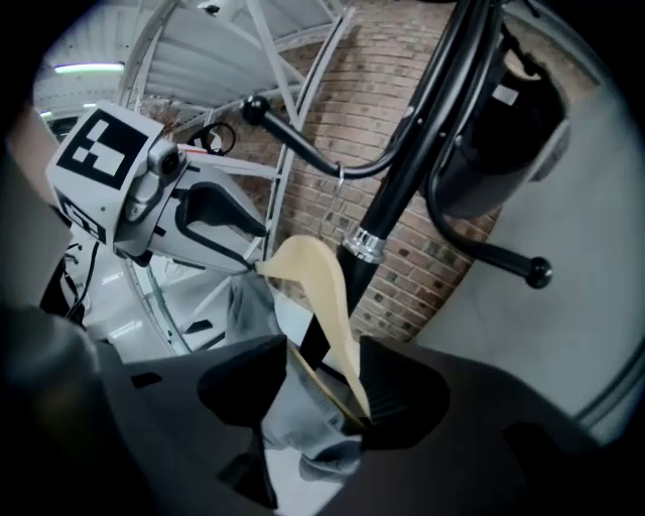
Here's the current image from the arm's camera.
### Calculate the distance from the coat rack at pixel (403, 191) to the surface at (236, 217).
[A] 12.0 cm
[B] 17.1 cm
[B]

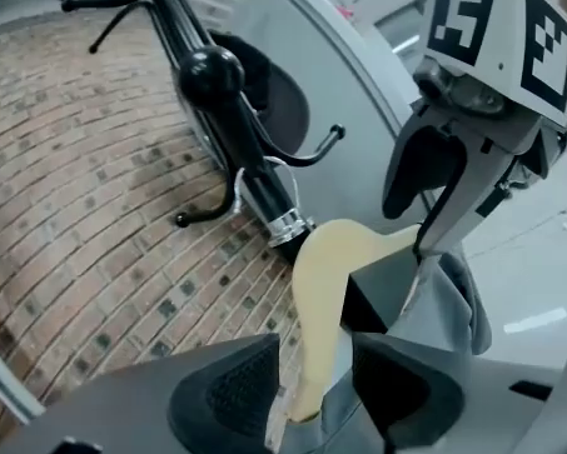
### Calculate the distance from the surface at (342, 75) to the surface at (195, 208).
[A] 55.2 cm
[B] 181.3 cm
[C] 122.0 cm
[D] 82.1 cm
[A]

